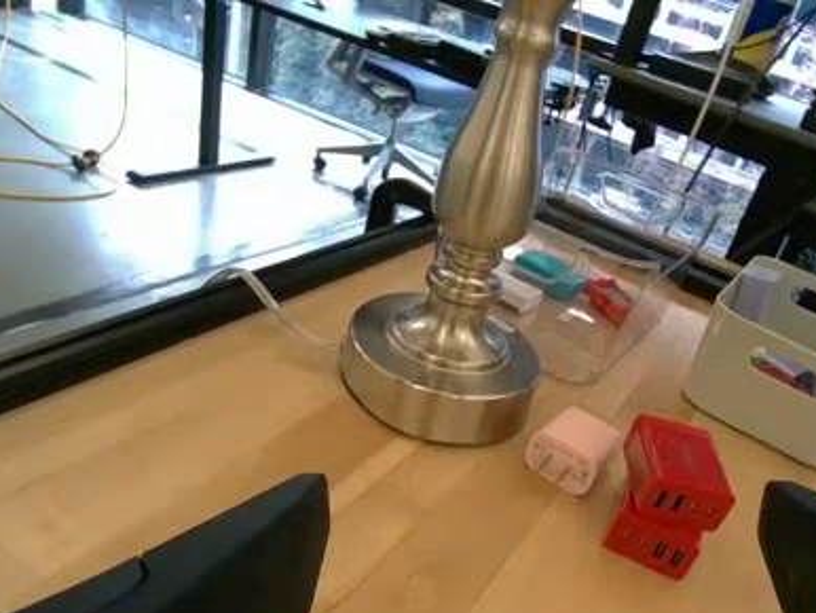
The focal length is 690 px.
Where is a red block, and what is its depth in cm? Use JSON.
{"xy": [679, 487], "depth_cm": 34.1}
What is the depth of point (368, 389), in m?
0.41
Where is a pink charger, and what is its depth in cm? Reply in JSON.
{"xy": [571, 447], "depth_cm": 39.5}
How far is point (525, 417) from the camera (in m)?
0.44
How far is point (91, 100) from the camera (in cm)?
337.6
